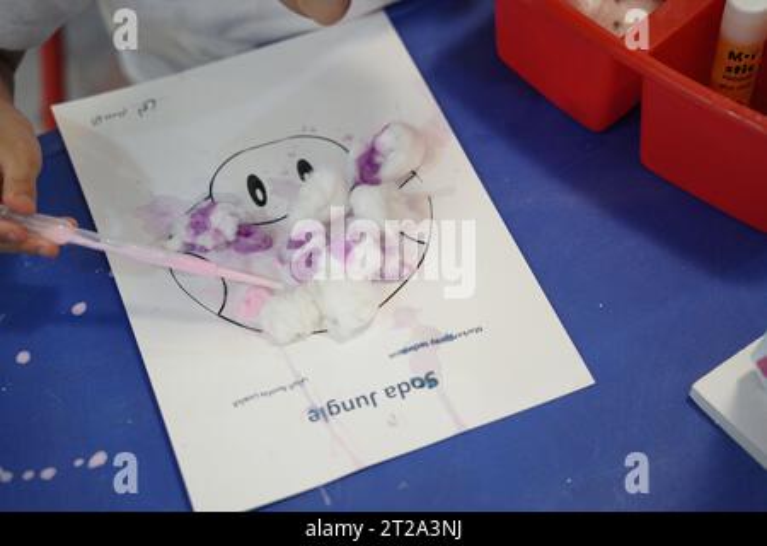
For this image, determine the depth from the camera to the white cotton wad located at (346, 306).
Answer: Approximately 692 millimetres
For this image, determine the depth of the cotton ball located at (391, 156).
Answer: Approximately 739 millimetres
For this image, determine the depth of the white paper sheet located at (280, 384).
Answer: Approximately 688 millimetres
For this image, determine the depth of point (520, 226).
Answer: Approximately 727 millimetres
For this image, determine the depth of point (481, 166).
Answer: Approximately 751 millimetres
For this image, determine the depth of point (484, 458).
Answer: Approximately 664 millimetres
